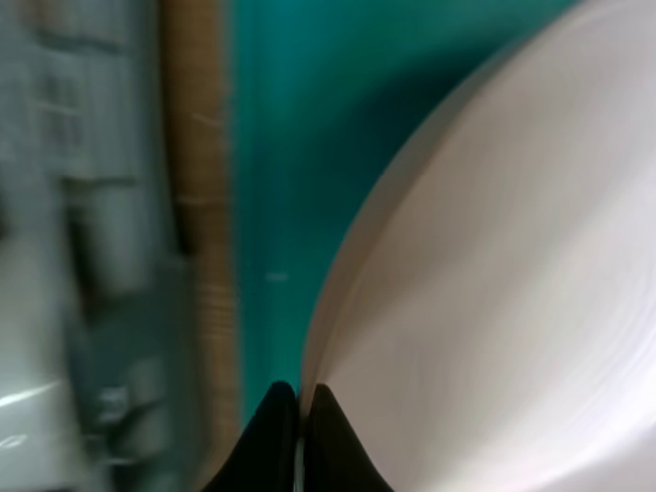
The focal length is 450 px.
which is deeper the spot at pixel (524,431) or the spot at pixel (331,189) spot at pixel (331,189)
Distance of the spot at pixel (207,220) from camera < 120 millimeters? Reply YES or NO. NO
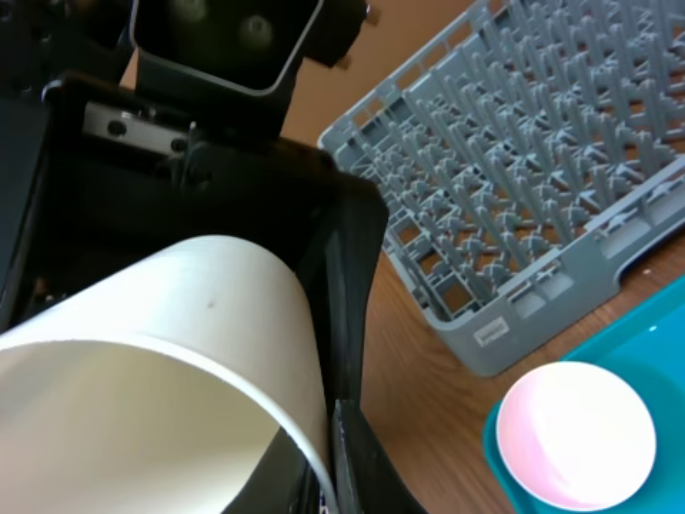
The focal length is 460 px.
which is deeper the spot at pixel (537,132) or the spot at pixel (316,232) spot at pixel (537,132)
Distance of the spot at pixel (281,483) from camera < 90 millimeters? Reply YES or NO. YES
